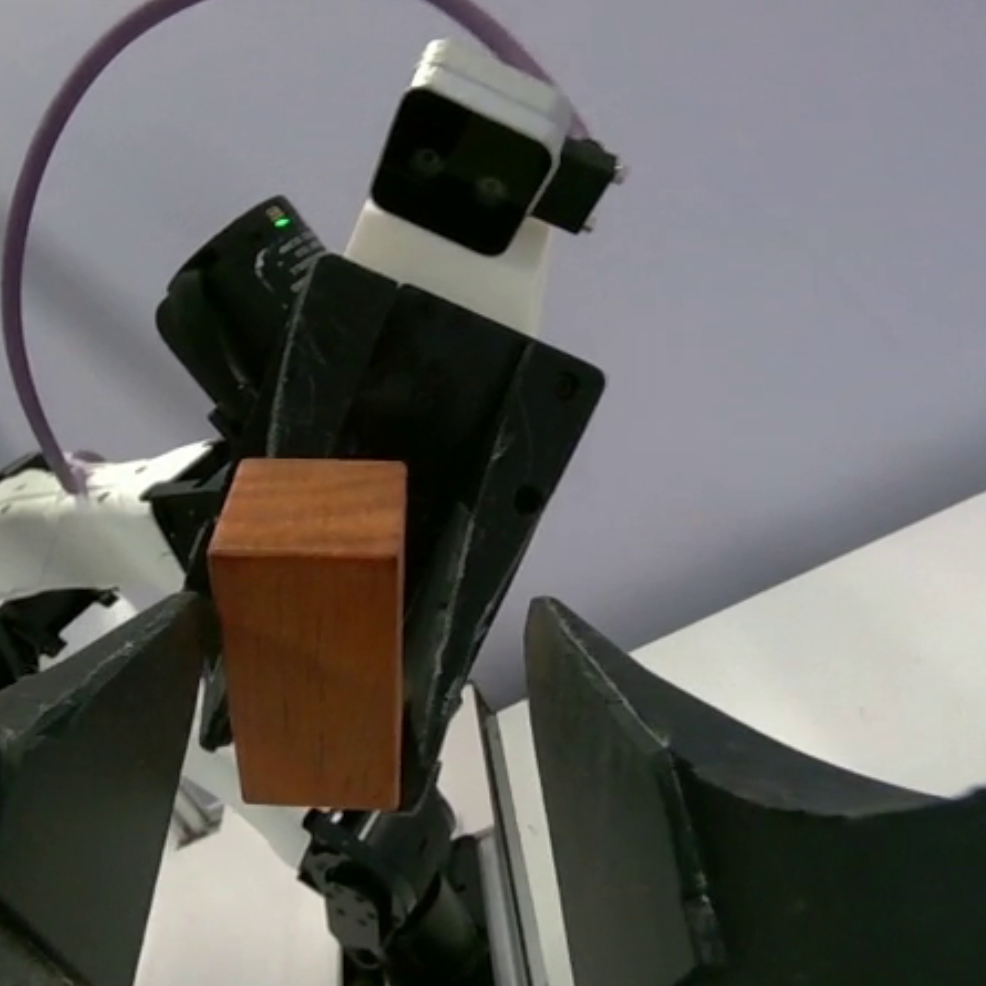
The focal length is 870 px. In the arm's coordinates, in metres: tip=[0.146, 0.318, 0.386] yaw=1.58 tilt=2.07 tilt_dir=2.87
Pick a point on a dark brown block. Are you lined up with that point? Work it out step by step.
Dark brown block: at (309, 543)
Going straight down, the gripper lands at: (360, 617)
Error right in the image ≈ 0.001 m
Error up in the image ≈ -0.010 m (as if seen from straight overhead; perspective puts the point's pixel above the landing spot)
Image right, in the arm's axes = (cos(yaw), sin(yaw)) = (cos(1.58), sin(1.58)) = (-0.009, 1.000)
Image up, in the arm's axes = (-sin(yaw), cos(yaw)) = (-1.000, -0.009)
Move = error right × image right + error up × image up = 0.001 × (-0.009, 1.000) + (-0.010) × (-1.000, -0.009) = (0.010, 0.001) m
Goal = tip + move = (0.146, 0.318) + (0.010, 0.001) = (0.156, 0.319) m
Length of the move = √(0.010² + 0.001²) = 0.010 m
Lined up (within 0.02 m)? 0.010 < 0.02, so yes
